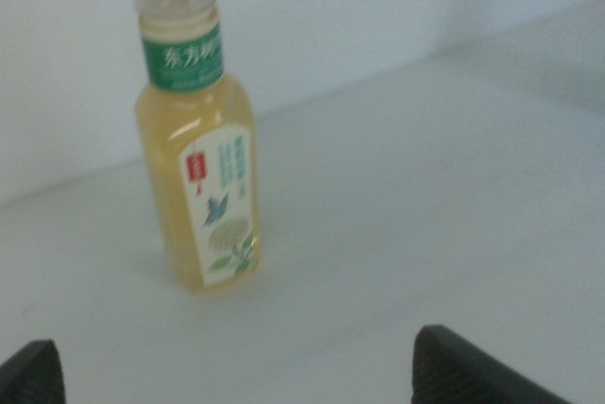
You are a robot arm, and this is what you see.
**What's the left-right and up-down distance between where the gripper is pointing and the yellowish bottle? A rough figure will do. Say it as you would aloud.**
One inch to the left, one inch up

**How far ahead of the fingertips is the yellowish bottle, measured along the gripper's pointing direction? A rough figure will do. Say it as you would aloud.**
Seven inches

